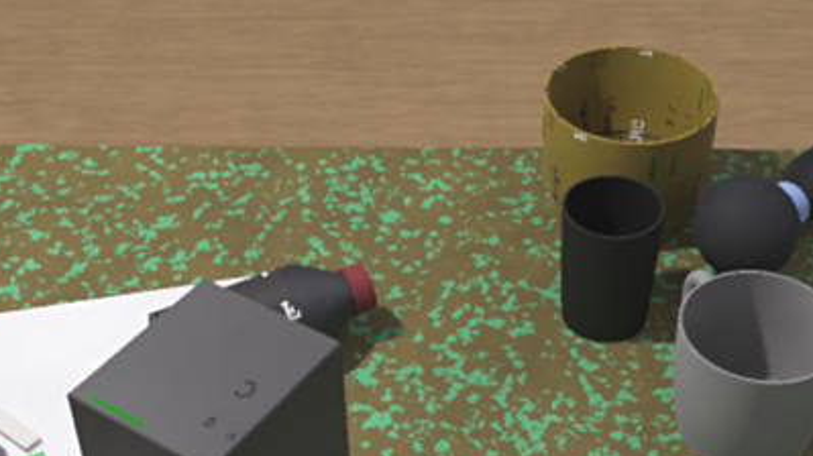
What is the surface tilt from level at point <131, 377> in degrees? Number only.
0
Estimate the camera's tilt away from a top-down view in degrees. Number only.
50
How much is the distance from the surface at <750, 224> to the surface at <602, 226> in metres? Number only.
0.090
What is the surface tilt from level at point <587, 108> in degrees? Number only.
86
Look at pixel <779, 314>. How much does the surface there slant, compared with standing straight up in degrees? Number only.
2
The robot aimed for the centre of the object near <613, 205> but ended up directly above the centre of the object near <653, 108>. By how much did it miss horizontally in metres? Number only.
0.109
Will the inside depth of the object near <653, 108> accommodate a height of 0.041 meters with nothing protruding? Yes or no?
Yes.
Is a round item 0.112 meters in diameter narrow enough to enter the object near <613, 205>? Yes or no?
No.
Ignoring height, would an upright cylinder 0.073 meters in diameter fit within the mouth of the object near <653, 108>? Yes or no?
Yes.
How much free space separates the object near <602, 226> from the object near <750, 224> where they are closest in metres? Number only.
0.039
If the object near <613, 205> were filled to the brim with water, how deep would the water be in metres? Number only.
0.078
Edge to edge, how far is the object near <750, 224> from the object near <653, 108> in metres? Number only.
0.009
